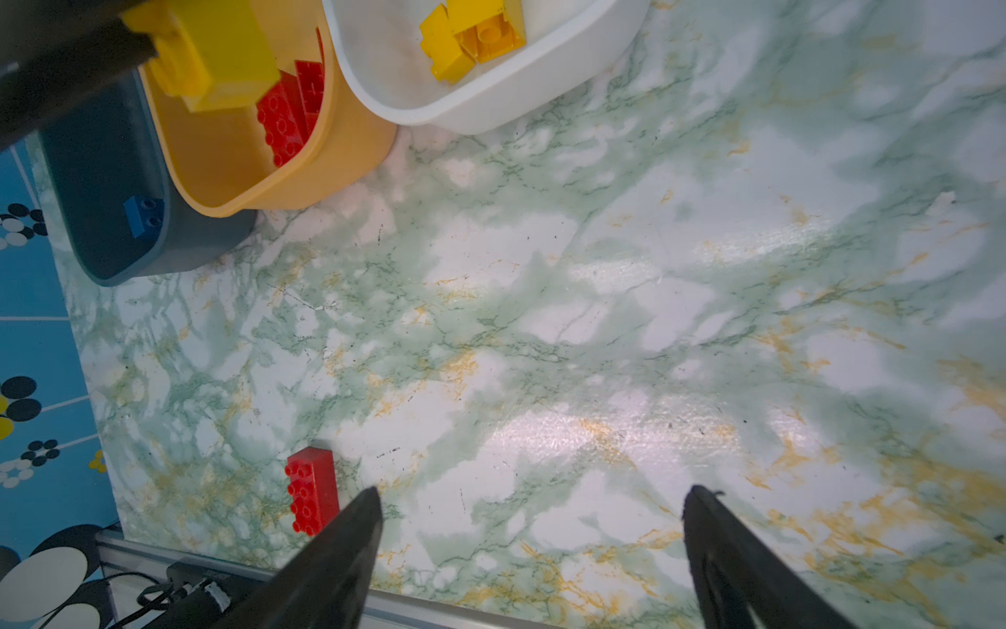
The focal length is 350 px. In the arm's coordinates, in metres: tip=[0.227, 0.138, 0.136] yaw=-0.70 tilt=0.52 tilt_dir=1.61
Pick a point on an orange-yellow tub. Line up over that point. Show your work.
Orange-yellow tub: pixel (218, 153)
Where the gripper would land: (600, 377)
Gap right in the image ≈ -0.278 m
Gap up in the image ≈ 0.144 m
Image right, in the arm's axes = (cos(yaw), sin(yaw)) = (cos(-0.70), sin(-0.70)) = (0.765, -0.644)
Image up, in the arm's axes = (-sin(yaw), cos(yaw)) = (0.644, 0.765)
Move = gap right · image right + gap up · image up = -0.278 · (0.765, -0.644) + 0.144 · (0.644, 0.765) = (-0.120, 0.289) m
New position = tip + move = (0.227, 0.138) + (-0.120, 0.289) = (0.107, 0.427) m
Length of the move = √((-0.120)² + 0.289²) = 0.313 m
Lined up to begin with (within 0.02 m)? 0.313 ≥ 0.02, so no
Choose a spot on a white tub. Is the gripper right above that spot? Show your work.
White tub: pixel (581, 33)
Where the gripper would land: (600, 377)
Gap right in the image ≈ 0.002 m
Gap up in the image ≈ 0.145 m
Image right, in the arm's axes = (cos(yaw), sin(yaw)) = (cos(-0.70), sin(-0.70)) = (0.765, -0.644)
Image up, in the arm's axes = (-sin(yaw), cos(yaw)) = (0.644, 0.765)
Move = gap right · image right + gap up · image up = 0.002 · (0.765, -0.644) + 0.145 · (0.644, 0.765) = (0.095, 0.110) m
New position = tip + move = (0.227, 0.138) + (0.095, 0.110) = (0.322, 0.248) m
Length of the move = √(0.095² + 0.110²) = 0.145 m
Lined up (within 0.02 m)? 0.145 ≥ 0.02, so no
